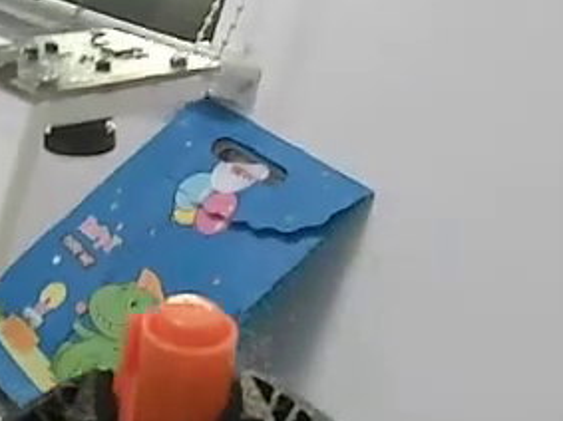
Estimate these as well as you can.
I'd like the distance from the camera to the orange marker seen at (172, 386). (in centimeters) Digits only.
12.0
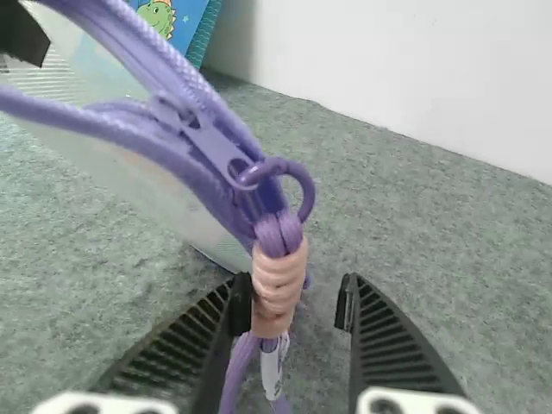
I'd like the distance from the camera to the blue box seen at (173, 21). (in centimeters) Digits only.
48.8
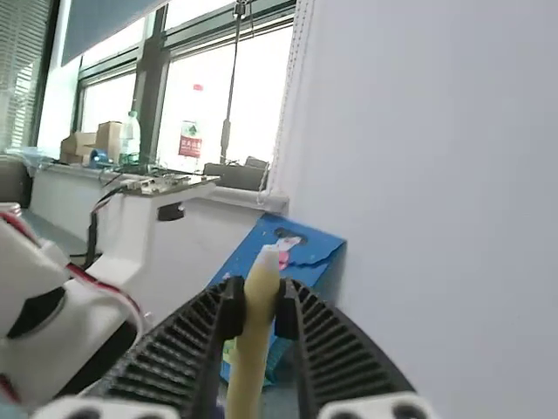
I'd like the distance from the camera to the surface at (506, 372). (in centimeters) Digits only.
43.0
